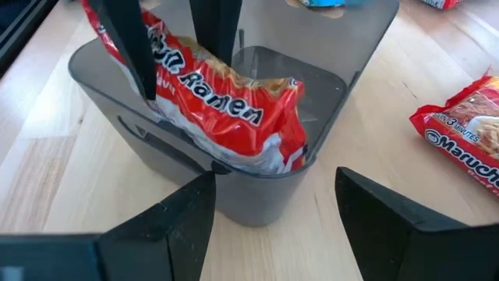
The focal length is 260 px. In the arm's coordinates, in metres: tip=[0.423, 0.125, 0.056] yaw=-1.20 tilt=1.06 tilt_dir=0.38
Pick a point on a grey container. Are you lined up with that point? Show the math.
Grey container: at (265, 187)
Going straight down, the gripper lands at: (275, 185)
Offset right in the picture ≈ -0.005 m
Offset up in the picture ≈ -0.005 m
Picture right, in the arm's axes = (cos(yaw), sin(yaw)) = (cos(-1.20), sin(-1.20)) = (0.362, -0.932)
Picture up, in the arm's axes = (-sin(yaw), cos(yaw)) = (0.932, 0.362)
Move = offset right × picture right + offset up × picture up = -0.005 × (0.362, -0.932) + (-0.005) × (0.932, 0.362) = (-0.006, 0.003) m
Goal = tip + move = (0.423, 0.125) + (-0.006, 0.003) = (0.417, 0.128) m
Distance to move = √((-0.006)² + 0.003²) = 0.007 m
Lined up (within 0.02 m)? 0.007 < 0.02, so yes
